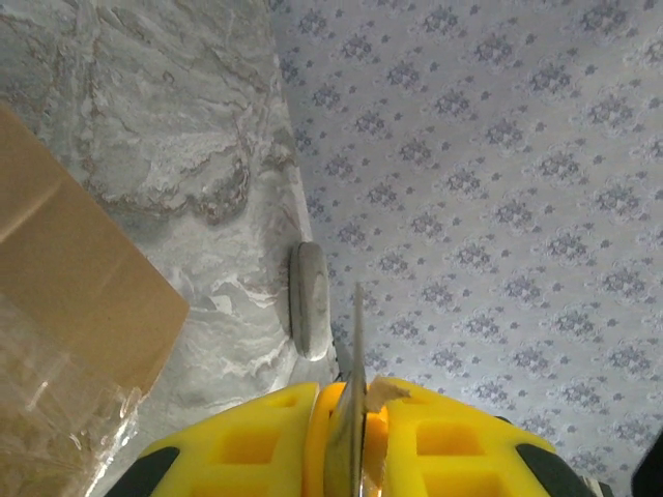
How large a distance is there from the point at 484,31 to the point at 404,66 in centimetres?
11.7

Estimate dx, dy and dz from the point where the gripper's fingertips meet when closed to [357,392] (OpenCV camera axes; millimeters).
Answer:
(3, -6, -12)

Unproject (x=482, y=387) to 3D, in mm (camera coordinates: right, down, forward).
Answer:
(239, 228, 665)

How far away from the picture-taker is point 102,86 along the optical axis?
0.330 metres

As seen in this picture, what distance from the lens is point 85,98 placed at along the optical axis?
1.040ft

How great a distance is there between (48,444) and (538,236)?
60.3cm

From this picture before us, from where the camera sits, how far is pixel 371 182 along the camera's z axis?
66.6cm

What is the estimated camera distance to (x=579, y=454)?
624 mm

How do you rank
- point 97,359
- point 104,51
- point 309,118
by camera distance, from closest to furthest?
1. point 97,359
2. point 104,51
3. point 309,118

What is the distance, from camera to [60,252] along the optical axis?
12.9 centimetres

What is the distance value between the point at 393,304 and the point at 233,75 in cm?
43.1

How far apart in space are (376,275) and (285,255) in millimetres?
199

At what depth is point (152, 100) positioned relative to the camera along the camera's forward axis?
1.237 feet

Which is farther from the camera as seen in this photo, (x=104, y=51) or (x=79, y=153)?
(x=104, y=51)

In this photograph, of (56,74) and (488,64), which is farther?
(488,64)

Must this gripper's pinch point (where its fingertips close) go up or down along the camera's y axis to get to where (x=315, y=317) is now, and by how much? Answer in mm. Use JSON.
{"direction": "down", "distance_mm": 57}

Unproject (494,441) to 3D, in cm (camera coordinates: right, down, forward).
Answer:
(2.4, 3.0, 6.2)

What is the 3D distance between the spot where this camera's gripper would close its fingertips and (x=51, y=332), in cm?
9.4

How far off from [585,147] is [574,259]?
154 millimetres

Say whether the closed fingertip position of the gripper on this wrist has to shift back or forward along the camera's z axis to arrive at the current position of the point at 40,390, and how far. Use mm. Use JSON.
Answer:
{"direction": "forward", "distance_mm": 24}

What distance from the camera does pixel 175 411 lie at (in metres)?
0.365

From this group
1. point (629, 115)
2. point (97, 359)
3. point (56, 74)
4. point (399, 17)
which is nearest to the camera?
point (97, 359)

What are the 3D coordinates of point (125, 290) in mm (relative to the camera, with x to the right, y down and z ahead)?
(-78, 15, 150)

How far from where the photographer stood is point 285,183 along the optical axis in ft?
1.894

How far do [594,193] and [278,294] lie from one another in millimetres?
446

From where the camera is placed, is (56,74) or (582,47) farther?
(582,47)

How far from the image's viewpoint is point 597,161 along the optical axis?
0.535 m
